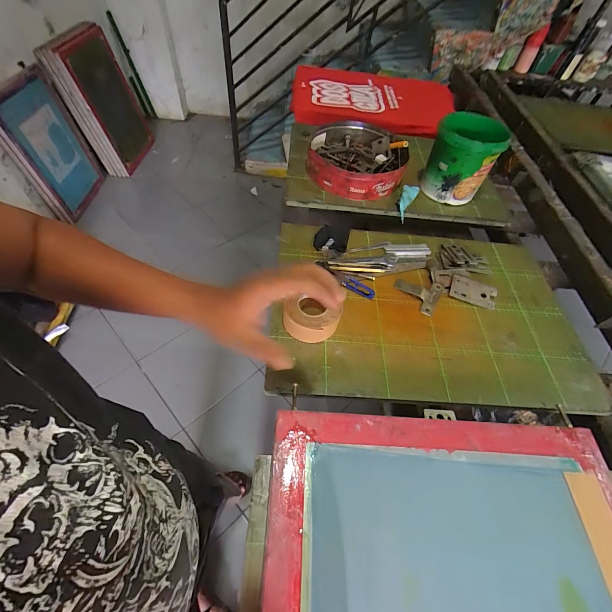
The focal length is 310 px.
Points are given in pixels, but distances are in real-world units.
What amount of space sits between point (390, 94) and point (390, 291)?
88.0cm

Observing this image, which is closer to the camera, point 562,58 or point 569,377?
point 569,377

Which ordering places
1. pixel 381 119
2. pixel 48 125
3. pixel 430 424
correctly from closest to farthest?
pixel 430 424, pixel 381 119, pixel 48 125

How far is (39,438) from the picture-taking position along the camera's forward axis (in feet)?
0.637

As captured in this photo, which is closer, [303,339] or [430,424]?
[430,424]

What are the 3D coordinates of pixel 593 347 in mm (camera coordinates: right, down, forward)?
(1292, 184, 1381)

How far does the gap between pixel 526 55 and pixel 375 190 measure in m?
1.898

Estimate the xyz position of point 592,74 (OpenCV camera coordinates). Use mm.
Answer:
(1695, -1372, 1821)

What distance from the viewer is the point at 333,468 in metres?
0.402

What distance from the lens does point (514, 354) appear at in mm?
557

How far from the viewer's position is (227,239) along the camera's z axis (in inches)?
80.06

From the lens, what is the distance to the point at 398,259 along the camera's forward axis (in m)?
0.665

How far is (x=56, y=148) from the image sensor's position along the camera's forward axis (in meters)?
1.584

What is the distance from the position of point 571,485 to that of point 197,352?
4.578 feet

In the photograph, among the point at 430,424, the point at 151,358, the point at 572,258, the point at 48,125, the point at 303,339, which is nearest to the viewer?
the point at 430,424

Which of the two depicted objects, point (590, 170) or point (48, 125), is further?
point (48, 125)

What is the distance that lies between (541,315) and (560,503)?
0.349 metres

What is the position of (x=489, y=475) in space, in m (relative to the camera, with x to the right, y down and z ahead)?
(0.247, 0.228, 0.413)

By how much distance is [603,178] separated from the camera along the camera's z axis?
81.4 centimetres

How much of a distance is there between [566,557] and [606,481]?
135 millimetres

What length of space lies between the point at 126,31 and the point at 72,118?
0.812 meters

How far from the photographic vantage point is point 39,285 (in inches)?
12.91

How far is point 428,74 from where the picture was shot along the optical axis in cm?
173.2
